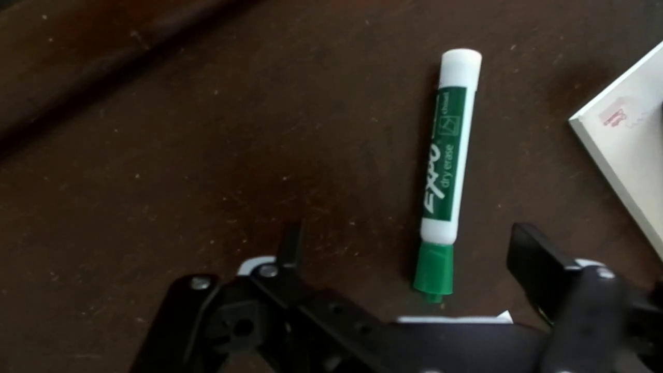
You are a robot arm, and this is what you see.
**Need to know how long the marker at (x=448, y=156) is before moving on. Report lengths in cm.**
12.1

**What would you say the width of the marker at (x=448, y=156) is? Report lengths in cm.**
1.7

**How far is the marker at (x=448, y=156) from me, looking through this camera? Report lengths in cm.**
17.9

